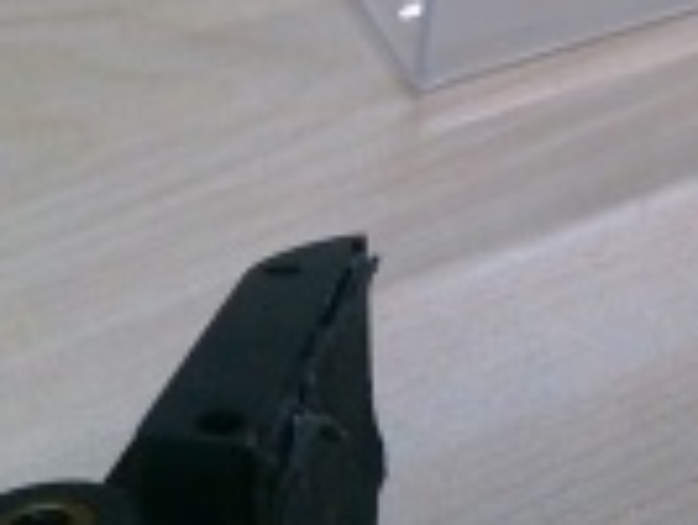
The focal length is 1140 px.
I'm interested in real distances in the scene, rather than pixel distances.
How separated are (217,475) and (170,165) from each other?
11.0 centimetres

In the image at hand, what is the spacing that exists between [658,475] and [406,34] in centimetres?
8.7

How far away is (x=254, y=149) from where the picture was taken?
180mm

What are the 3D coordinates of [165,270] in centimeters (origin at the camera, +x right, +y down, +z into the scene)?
(-2.5, 0.1, 16.6)

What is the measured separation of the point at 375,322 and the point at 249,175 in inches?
1.26

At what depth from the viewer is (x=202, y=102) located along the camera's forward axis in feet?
0.61

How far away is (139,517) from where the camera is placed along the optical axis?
73mm

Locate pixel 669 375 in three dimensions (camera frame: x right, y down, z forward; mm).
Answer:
(46, 16, 158)

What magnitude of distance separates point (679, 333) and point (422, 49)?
6.0cm

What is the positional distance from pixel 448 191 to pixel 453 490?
5.0 cm

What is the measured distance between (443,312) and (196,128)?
50 millimetres

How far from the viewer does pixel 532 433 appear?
0.15 meters

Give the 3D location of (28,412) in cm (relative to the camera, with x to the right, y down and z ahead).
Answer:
(-4.0, 1.9, 15.3)

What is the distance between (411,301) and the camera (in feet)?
0.54

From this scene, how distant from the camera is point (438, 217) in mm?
173

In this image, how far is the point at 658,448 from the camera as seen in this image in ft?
0.49

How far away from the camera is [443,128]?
0.18 meters

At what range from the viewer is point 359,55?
0.19 meters
